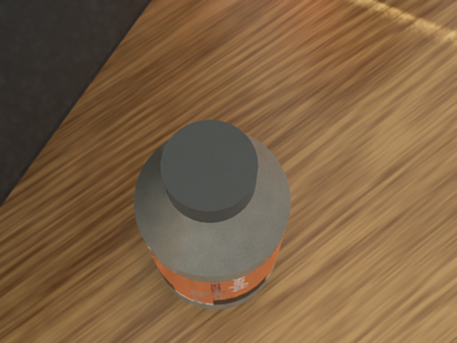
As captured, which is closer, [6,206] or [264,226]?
[264,226]

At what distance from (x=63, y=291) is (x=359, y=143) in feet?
0.521

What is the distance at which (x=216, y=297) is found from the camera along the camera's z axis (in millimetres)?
266

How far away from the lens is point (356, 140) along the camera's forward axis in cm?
32.7

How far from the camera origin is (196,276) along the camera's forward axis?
8.95 inches

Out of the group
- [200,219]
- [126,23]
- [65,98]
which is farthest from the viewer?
[126,23]

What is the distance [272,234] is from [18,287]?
140 millimetres

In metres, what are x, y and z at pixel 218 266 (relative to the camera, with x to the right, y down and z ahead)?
(-0.003, 0.032, 0.222)

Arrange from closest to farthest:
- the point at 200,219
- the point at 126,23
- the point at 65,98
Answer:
1. the point at 200,219
2. the point at 65,98
3. the point at 126,23

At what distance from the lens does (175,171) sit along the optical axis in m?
0.200

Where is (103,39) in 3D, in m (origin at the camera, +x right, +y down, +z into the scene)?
(-0.060, -0.064, 0.317)

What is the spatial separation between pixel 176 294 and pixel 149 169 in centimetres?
9.1

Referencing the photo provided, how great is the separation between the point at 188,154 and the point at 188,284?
0.216 feet

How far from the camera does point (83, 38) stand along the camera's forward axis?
0.954ft

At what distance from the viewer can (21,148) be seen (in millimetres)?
296

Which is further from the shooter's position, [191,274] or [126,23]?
[126,23]

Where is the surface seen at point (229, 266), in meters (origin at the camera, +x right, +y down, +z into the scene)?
(0.000, 0.032, 0.222)

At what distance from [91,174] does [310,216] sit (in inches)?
4.28

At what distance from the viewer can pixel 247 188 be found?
198mm

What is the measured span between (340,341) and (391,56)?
0.489 ft

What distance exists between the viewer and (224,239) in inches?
8.46

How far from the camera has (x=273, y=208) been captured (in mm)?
223

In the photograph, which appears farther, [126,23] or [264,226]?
[126,23]
